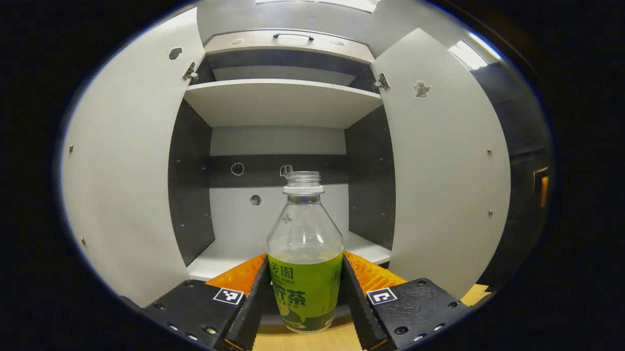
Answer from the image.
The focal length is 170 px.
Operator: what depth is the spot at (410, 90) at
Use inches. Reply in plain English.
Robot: I'd say 10.1 in.
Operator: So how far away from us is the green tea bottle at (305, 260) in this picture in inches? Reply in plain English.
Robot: Somewhere near 3.7 in.
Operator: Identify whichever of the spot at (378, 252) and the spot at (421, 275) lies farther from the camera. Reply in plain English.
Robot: I think the spot at (378, 252).
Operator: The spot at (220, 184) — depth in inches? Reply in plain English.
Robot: 18.9 in, roughly.
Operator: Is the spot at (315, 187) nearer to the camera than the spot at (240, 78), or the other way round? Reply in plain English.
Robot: That would be the spot at (315, 187).
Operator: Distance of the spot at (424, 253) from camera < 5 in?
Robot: No.
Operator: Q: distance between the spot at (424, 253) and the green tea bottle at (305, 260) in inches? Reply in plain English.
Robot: Looks like 11.3 in.
